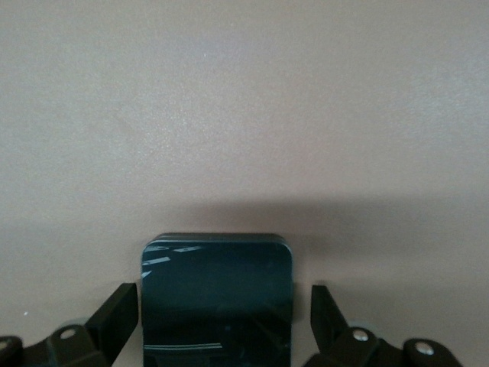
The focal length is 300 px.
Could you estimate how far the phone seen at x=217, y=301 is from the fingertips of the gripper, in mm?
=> 25 millimeters from the fingertips.
